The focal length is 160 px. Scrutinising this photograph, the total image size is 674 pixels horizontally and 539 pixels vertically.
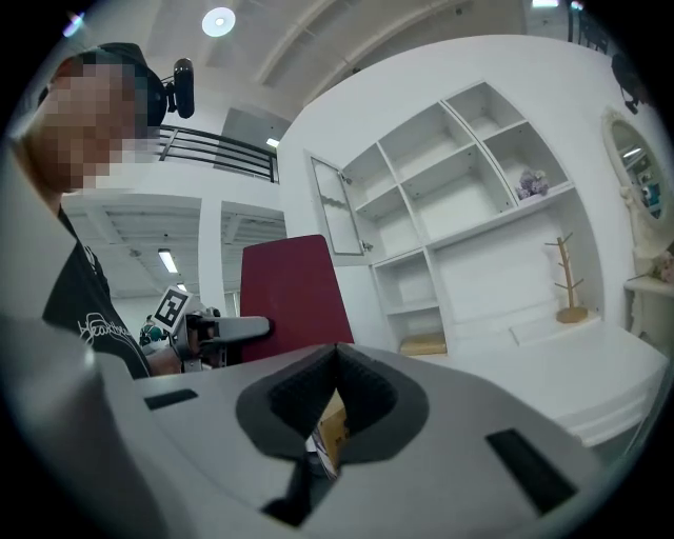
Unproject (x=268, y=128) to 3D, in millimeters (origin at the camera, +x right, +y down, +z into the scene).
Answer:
(-1710, -3395, 2978)

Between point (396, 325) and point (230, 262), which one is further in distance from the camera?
point (230, 262)

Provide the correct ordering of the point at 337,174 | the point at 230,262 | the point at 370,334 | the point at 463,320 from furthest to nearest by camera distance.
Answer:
the point at 230,262 > the point at 370,334 > the point at 337,174 > the point at 463,320

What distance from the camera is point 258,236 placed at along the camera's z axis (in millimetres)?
2886

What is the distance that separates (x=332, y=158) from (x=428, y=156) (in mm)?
873

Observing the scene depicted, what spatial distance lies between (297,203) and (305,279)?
169.7 centimetres

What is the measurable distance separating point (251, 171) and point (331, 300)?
2.607 meters

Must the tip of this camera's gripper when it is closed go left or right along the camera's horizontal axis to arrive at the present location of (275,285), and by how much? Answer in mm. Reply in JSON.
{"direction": "left", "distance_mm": 86}

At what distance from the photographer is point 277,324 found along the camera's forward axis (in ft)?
0.658

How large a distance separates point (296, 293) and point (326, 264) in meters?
0.066

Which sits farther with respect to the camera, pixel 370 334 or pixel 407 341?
pixel 370 334

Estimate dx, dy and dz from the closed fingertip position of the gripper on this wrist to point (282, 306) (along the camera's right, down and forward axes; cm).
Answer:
(-7.0, 0.2, 10.6)

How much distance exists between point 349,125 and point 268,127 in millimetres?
3304

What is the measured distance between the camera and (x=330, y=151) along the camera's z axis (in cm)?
131.7

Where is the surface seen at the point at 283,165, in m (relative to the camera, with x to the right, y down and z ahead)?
(-0.752, -1.414, 1.932)

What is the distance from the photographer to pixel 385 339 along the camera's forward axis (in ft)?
3.373

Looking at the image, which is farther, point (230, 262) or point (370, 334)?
point (230, 262)

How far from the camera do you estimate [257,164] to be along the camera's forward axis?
2.048 meters

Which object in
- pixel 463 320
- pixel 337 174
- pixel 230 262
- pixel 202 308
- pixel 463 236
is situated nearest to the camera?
pixel 202 308

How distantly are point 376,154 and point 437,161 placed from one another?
40.6 centimetres

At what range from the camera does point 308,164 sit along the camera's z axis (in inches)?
27.40

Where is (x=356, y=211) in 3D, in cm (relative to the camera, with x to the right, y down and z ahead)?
(10.4, -31.5, 85.8)

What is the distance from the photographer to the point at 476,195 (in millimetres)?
619

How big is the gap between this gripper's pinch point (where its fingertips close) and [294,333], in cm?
10.9

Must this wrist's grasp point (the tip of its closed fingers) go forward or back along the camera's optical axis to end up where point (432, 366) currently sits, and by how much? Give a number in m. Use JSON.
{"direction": "back", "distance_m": 0.037}

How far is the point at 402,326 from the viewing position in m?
0.843

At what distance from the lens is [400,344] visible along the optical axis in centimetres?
76.0
